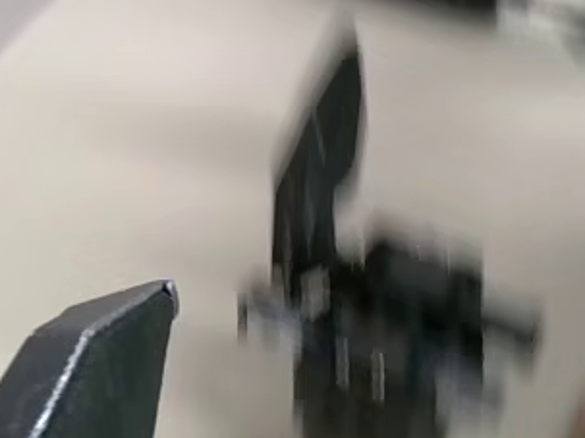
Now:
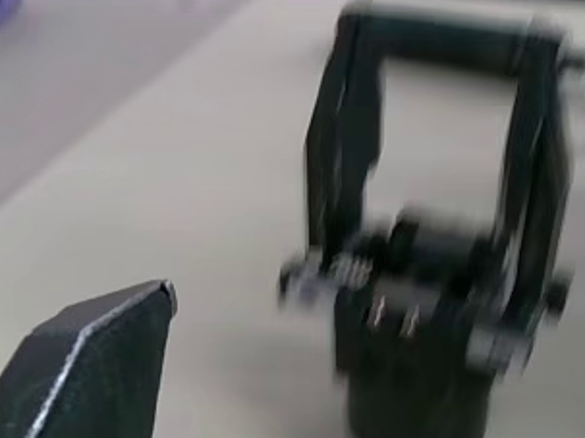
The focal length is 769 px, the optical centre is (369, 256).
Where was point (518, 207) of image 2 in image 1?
moved
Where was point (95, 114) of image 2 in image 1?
out of view
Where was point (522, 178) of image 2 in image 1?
moved
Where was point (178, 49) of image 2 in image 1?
out of view
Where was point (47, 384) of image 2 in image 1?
on the gripper
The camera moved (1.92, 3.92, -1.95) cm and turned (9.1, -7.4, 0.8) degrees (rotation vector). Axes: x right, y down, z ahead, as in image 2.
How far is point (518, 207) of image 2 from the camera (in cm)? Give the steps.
Match in image 1: it moved, so can't triangulate
Estimated depth ≈ 19.9 cm
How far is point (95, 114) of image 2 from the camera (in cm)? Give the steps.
Match in image 1: out of view, so can't triangulate
Estimated depth ≈ 47.7 cm
